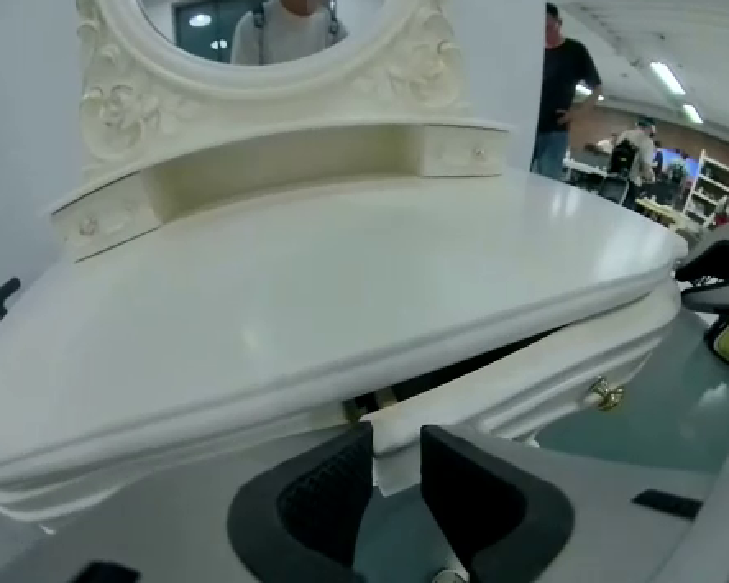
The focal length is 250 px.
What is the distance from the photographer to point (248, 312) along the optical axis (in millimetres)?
128

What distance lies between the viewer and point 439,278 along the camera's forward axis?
137 millimetres

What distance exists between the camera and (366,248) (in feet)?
0.571

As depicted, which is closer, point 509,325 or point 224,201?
point 509,325

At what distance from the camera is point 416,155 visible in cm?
34.8

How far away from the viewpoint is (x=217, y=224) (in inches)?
10.25

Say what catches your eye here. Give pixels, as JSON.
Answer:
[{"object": "brass knob", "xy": [606, 396]}]

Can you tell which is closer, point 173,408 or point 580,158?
point 173,408

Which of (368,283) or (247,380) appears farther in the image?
(368,283)

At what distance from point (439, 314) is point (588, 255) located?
153mm

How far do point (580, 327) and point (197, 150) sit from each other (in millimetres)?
407

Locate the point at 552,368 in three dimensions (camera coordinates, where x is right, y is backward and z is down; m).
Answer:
(0.101, -0.108, 0.042)

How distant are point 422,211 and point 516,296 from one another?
0.468 feet

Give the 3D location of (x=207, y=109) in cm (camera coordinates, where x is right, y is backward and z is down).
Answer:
(-24.2, -30.0, -27.3)

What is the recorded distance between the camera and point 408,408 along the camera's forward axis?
0.107 m

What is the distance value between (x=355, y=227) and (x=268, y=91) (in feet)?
0.984

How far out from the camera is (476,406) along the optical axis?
0.104 metres

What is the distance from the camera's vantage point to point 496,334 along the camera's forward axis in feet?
0.358
